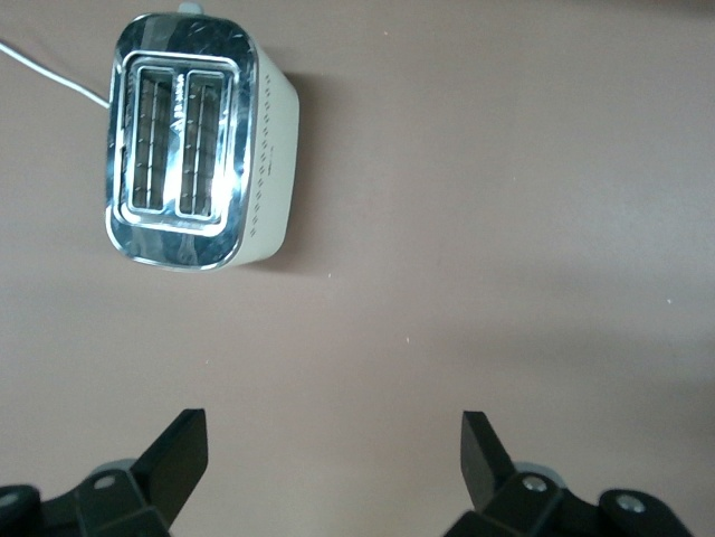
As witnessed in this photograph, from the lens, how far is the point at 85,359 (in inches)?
25.98

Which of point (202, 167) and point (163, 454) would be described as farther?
point (202, 167)

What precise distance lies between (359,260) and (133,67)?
13.28 inches

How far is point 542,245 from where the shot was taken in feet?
1.868

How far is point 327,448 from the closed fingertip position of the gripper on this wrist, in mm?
503

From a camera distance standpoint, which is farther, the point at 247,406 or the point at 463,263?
the point at 247,406

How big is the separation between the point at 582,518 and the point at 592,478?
60.1cm

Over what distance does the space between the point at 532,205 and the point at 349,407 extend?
374 millimetres

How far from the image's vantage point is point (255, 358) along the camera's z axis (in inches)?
24.73

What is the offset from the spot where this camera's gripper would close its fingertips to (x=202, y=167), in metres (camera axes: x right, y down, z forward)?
(-0.160, -0.176, 0.301)

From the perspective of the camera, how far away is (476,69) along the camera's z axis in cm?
56.0

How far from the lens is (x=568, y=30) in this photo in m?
0.544

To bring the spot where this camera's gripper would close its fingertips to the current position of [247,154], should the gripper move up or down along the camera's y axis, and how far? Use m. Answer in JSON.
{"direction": "up", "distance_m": 0.179}

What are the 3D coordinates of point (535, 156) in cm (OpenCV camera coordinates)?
(22.7, -15.2, 56.1)

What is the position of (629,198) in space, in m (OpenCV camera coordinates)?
(0.345, -0.096, 0.553)

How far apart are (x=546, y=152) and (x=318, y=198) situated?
306mm

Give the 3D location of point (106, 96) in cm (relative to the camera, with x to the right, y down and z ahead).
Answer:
(-36.7, -25.5, 61.9)

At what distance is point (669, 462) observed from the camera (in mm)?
576

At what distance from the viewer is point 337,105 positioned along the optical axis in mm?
583

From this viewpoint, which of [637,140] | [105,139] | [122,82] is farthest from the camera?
[105,139]

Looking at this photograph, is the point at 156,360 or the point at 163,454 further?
the point at 156,360

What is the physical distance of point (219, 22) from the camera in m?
0.410

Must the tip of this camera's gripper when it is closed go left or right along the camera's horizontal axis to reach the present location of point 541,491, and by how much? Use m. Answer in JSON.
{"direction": "right", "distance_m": 0.053}

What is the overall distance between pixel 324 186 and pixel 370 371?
0.873 ft

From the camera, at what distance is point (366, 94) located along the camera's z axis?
0.578m

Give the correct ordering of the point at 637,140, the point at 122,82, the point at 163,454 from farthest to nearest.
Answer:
1. the point at 637,140
2. the point at 122,82
3. the point at 163,454

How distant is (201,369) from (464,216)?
437 mm
